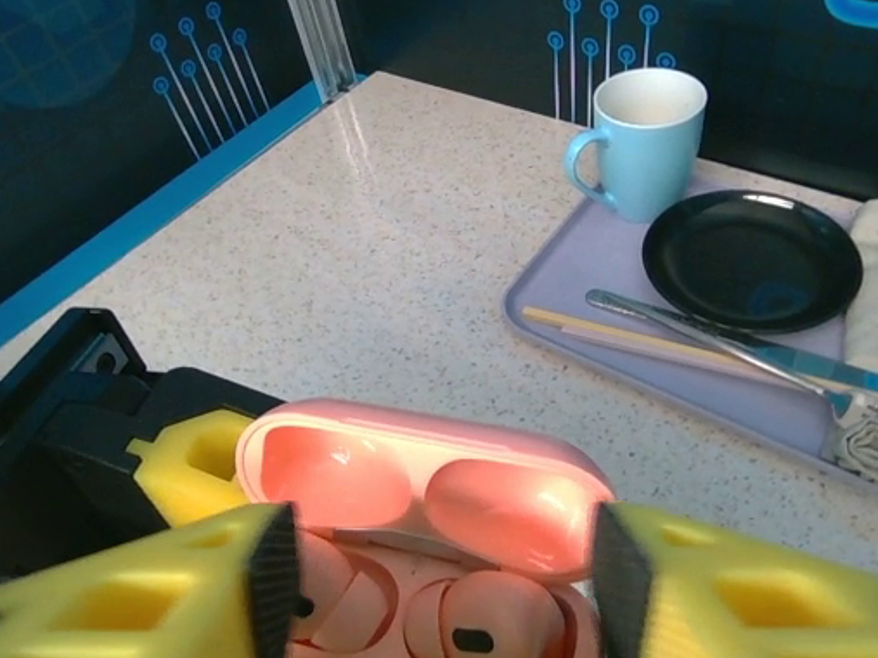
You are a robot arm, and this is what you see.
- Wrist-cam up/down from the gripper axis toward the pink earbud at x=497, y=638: down
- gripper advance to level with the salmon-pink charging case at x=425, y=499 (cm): 0.9
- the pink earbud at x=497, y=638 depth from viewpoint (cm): 9.6
